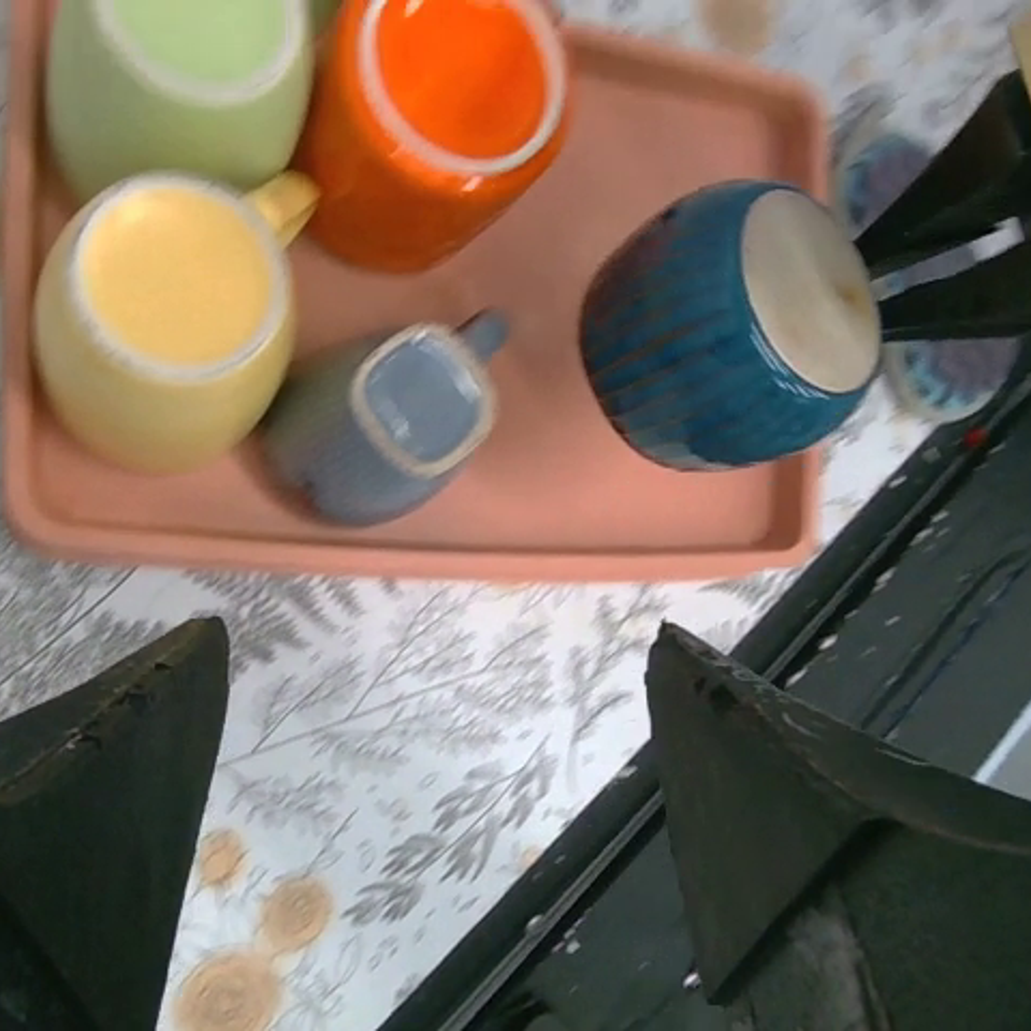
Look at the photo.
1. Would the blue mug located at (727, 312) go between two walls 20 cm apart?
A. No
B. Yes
B.
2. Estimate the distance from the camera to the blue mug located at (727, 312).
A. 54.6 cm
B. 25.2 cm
B.
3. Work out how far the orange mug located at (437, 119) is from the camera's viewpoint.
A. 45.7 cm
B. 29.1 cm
B.
